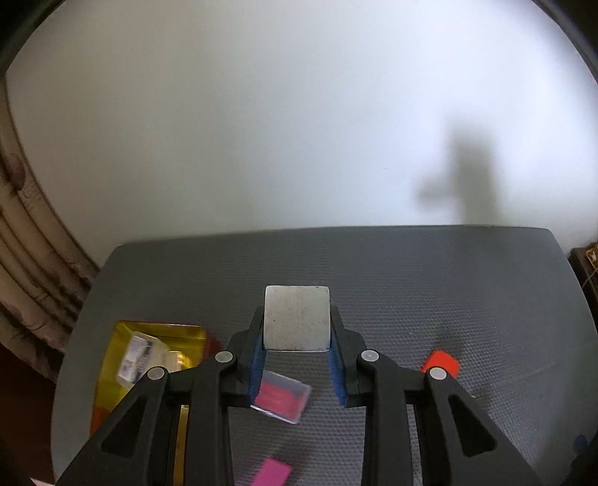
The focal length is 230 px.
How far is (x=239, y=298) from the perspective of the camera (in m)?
0.326

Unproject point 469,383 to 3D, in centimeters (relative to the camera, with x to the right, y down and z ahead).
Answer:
(22.0, 16.6, 19.3)

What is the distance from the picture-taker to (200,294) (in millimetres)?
340

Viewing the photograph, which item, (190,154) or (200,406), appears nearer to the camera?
(200,406)

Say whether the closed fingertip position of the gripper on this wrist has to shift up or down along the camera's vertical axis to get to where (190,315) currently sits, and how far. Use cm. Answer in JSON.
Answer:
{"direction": "down", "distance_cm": 6.0}

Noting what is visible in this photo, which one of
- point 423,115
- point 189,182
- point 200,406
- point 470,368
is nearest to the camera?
point 200,406

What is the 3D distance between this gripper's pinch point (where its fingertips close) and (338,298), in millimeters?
188

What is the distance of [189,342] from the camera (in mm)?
269

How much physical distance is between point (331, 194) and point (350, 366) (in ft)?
1.289

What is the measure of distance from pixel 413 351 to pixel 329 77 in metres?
0.408

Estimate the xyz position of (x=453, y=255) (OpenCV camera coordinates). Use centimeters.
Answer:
(27.6, 0.3, 33.3)

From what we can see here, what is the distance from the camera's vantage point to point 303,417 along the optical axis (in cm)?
20.3

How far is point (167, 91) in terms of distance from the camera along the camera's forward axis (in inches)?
10.35

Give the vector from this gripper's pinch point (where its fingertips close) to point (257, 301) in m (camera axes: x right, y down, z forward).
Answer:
(-0.057, 0.034, 0.188)

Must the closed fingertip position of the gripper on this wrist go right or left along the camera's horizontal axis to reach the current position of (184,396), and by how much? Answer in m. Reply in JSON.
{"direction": "left", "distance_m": 0.038}

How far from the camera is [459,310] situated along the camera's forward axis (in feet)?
0.874

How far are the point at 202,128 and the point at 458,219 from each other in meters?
0.579

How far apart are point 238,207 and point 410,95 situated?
1.298 feet

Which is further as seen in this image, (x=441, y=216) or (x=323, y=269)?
(x=441, y=216)

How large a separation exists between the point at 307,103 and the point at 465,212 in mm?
428

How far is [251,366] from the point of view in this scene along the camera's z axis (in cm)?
7.3

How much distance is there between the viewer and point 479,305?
261mm

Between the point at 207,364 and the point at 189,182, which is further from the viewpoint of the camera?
the point at 189,182

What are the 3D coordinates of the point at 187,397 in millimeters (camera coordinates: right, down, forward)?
(-37, 48, 58)

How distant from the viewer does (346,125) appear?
0.331 metres

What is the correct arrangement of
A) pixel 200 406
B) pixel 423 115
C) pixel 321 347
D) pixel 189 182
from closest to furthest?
pixel 200 406, pixel 321 347, pixel 423 115, pixel 189 182

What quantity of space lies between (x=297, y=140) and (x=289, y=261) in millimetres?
206
